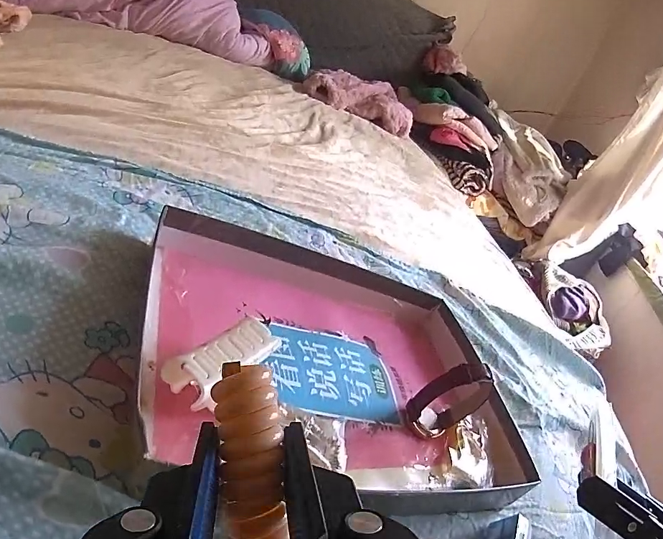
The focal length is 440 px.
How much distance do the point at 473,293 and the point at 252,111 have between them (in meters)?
0.556

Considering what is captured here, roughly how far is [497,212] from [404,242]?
4.319 ft

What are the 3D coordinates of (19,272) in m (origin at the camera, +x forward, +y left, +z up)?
(0.228, 0.194, 0.004)

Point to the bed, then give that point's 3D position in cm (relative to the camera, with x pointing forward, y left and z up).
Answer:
(179, 90), at (77.7, 27.8, 35.7)

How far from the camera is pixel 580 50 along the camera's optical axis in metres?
2.251

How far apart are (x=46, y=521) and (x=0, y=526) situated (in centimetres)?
2.2

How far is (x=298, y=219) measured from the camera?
1.686 feet

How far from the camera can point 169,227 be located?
33.8 centimetres

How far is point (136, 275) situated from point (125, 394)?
10.5cm

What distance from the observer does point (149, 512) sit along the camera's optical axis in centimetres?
7.0

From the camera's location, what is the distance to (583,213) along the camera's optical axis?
68.05 inches

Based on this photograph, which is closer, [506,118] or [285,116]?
[285,116]

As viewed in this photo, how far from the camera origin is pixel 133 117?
0.538 metres

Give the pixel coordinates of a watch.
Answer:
(448, 399)

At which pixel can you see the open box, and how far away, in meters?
[346, 355], 0.350 meters

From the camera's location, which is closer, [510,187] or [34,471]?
[34,471]

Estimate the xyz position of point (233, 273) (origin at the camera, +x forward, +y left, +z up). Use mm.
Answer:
(364, 82, -2)

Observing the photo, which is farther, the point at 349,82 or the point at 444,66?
the point at 444,66

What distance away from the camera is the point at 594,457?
0.653 ft

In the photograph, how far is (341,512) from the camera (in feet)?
0.263
